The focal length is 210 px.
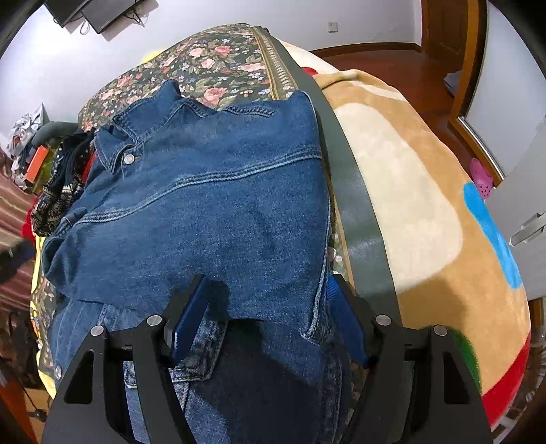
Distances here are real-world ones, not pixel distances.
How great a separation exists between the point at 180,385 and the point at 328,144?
214 millimetres

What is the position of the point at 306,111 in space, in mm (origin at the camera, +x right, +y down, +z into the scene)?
(38, -110, 178)

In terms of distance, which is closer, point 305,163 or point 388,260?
point 388,260

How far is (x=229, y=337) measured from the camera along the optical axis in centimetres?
10.9

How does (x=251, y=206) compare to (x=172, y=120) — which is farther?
(x=172, y=120)

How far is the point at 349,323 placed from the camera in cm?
7.9

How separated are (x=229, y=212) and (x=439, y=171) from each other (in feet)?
0.59

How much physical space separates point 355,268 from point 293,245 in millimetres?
46

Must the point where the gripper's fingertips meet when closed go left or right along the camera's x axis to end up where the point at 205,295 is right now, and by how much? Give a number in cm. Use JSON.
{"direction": "left", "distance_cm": 3.4}

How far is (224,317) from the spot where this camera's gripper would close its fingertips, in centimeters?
3.5

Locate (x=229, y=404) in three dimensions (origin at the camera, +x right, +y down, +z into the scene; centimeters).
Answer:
(-2.1, 9.8, 8.4)

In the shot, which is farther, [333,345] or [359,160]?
[359,160]

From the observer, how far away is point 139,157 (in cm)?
26.0

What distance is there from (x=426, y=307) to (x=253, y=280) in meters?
0.12

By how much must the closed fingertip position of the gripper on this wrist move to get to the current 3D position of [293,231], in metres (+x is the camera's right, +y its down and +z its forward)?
(0.016, -0.033, 0.004)

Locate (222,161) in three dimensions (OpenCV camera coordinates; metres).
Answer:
(-0.040, -0.058, 0.178)

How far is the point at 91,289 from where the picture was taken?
0.14 metres

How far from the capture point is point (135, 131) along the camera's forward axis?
0.26 metres

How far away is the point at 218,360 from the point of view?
0.331 ft

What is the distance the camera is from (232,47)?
15.84 inches

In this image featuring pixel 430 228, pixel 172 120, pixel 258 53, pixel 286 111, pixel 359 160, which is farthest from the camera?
pixel 258 53

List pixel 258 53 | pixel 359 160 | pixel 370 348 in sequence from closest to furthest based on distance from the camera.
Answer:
pixel 370 348, pixel 359 160, pixel 258 53

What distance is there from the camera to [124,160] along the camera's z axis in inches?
10.23

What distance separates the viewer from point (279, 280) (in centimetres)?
11.9

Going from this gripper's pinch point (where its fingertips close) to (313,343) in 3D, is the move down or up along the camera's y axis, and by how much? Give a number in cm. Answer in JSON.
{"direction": "down", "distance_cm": 2.6}

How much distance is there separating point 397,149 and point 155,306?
231mm

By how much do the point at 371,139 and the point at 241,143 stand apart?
12.1 cm
